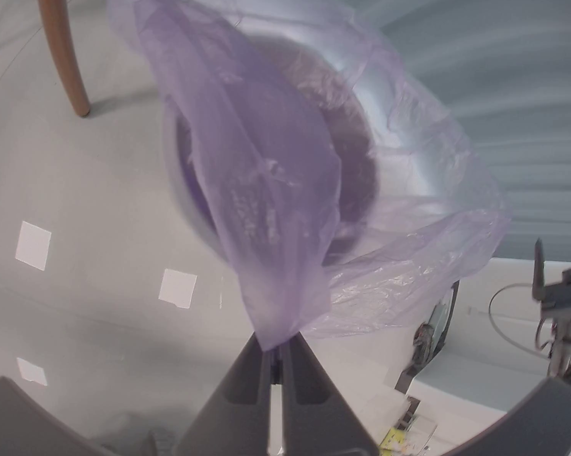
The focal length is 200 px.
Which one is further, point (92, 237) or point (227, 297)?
point (227, 297)

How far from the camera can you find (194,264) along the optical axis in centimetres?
33.1

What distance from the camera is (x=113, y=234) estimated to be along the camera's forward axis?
0.244 meters

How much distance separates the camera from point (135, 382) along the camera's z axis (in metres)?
0.251

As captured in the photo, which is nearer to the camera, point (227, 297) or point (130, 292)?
point (130, 292)

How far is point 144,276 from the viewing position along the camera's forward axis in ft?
0.906

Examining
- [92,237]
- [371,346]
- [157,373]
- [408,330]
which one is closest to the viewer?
[92,237]

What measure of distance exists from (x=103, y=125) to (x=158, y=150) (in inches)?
4.19

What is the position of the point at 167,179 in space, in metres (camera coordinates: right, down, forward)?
(-0.196, -0.082, 0.292)

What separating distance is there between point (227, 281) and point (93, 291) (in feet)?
0.792

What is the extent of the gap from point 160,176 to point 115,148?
0.292 ft

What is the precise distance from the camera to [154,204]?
0.925 feet

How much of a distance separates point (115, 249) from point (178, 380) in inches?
11.19

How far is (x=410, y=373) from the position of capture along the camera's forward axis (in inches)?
40.30

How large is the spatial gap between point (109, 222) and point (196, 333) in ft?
0.829

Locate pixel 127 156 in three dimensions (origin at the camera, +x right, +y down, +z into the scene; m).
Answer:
(-0.252, -0.116, 0.250)

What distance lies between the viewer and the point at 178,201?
0.305 m

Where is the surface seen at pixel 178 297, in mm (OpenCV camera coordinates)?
(-188, 125, 313)

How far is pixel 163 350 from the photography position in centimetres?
29.0

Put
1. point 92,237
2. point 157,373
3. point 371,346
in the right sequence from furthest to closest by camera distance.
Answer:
point 371,346 → point 157,373 → point 92,237

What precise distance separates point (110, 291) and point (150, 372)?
0.175 meters

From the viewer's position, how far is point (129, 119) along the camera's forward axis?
24.3 centimetres

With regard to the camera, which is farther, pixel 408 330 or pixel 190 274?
pixel 408 330
